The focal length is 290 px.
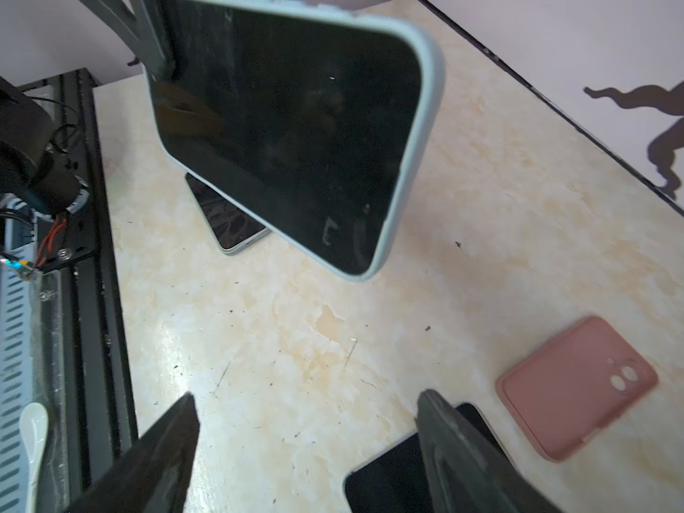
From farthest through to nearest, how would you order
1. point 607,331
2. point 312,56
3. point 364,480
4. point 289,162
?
1. point 607,331
2. point 364,480
3. point 289,162
4. point 312,56

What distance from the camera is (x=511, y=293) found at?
367mm

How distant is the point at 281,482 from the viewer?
26.5 centimetres

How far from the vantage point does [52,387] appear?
271mm

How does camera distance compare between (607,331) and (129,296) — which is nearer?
(129,296)

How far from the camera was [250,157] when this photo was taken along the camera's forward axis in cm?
11.4

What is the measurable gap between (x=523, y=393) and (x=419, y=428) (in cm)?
27.5

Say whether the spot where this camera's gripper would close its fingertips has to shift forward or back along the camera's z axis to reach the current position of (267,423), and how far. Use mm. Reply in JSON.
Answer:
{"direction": "forward", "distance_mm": 187}

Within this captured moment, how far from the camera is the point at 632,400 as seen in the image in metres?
0.325

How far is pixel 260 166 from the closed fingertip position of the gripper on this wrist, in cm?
8.6

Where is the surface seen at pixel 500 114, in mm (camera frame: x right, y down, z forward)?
(258, -220, 504)

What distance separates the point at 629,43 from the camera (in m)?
0.445

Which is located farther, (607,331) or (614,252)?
(614,252)

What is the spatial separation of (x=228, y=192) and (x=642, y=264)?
1.635 ft

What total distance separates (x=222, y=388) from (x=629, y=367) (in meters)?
0.424

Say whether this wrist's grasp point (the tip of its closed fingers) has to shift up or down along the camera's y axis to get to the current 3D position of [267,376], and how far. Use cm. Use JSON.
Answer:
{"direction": "down", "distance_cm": 7.1}

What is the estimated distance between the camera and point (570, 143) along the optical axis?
0.482 meters

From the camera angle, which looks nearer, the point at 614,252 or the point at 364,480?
the point at 364,480

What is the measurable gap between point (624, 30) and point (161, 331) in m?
0.720

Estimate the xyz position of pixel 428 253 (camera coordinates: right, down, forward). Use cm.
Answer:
(10.6, -0.4, 38.1)

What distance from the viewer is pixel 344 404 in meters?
0.298

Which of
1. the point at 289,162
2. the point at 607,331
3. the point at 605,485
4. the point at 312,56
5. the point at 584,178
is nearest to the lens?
the point at 312,56

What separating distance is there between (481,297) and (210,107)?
344mm

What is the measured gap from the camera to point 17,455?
0.803 ft

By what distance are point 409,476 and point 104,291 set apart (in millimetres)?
388

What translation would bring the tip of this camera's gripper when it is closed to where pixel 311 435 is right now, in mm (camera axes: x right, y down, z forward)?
(-21, 115, 188)

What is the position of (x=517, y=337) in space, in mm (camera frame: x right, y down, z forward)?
(191, 83, 345)
